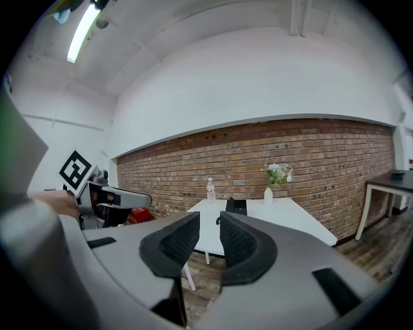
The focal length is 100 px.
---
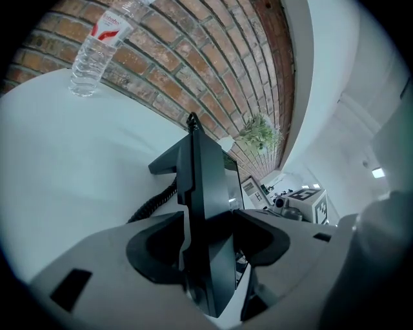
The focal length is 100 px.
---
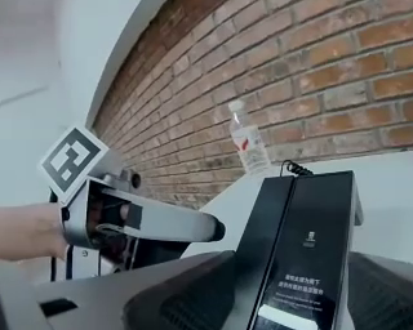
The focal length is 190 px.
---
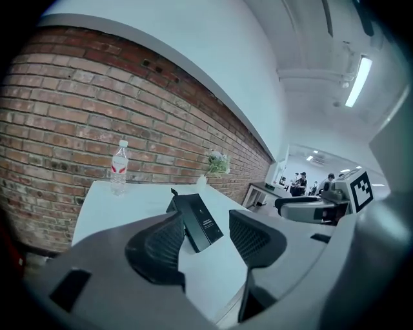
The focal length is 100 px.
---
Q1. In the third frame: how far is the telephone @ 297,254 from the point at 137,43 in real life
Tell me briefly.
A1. Straight line: 116.2 centimeters.

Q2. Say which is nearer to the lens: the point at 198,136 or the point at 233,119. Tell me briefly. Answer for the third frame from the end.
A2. Looks like the point at 198,136.

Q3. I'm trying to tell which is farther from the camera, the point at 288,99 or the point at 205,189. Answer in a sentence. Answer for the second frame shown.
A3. It's the point at 288,99.

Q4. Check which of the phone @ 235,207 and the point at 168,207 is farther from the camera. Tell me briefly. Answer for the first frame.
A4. Looks like the point at 168,207.

